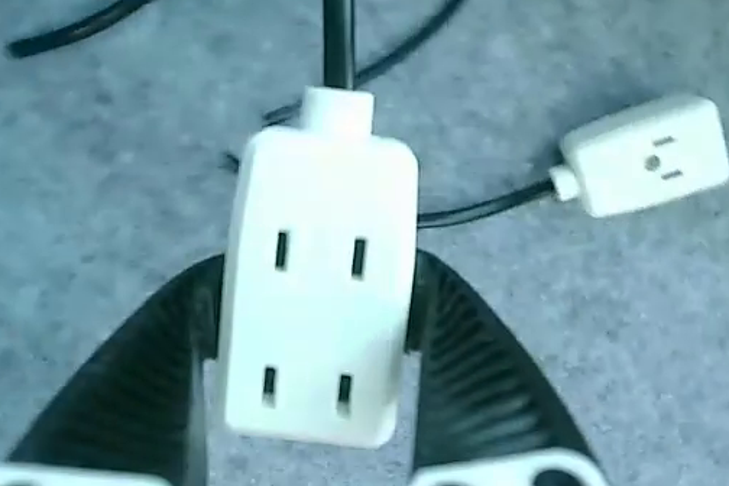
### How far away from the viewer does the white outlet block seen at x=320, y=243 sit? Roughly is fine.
The white outlet block seen at x=320, y=243 sits about 0.11 meters away.

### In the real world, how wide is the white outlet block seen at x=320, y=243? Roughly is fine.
Probably around 0.03 meters.

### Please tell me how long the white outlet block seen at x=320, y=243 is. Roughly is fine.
Probably 0.06 meters.

